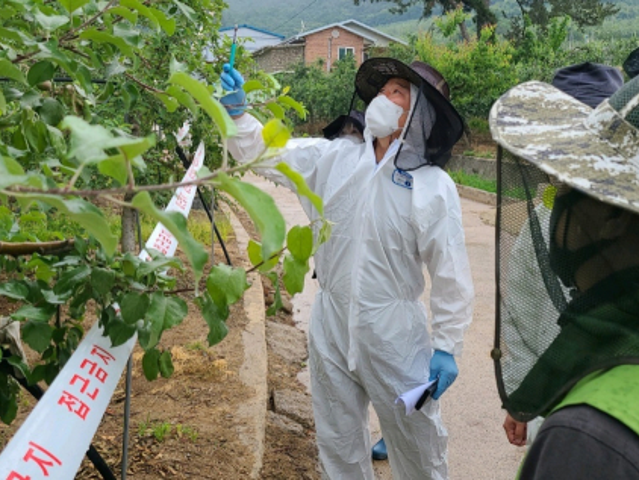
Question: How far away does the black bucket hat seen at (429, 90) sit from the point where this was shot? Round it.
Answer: 248 cm or so.

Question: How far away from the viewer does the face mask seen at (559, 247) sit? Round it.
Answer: 138 cm or so.

